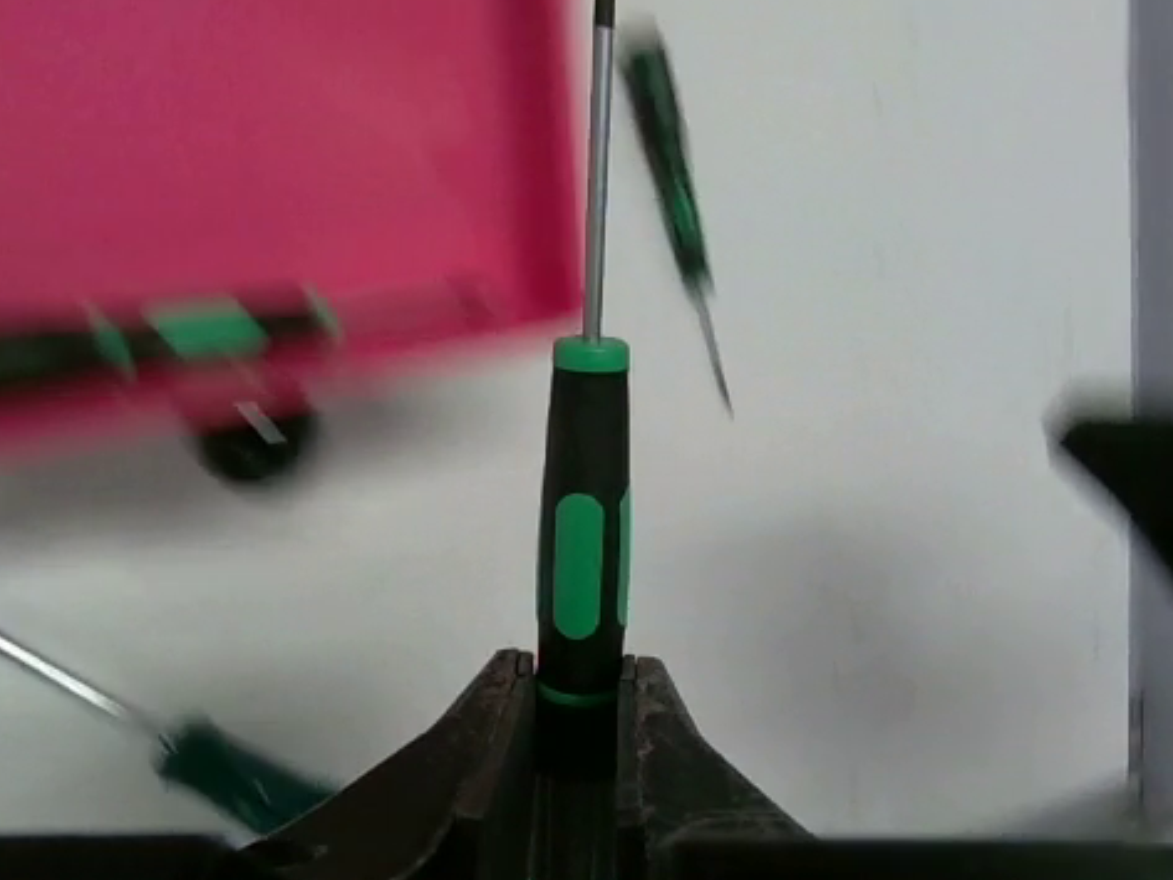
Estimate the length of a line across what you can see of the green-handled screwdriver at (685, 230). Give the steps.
Physical span ≈ 15.7 cm
Edges: (636, 33), (732, 413)
Span in pixels = √((732 − 636)² + (413 − 33)²) = 392 px
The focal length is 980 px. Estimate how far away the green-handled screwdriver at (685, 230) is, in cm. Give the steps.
Depth = focal length × physical span / span in pixels = 980 × 15.7 / 392 = 39.2 cm
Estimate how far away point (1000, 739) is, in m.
0.532
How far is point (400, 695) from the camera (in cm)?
36.2
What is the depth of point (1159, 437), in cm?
24.2
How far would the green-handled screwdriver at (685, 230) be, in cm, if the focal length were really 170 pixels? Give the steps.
Depth = focal length × physical span / span in pixels = 170 × 15.7 / 392 = 6.8 cm
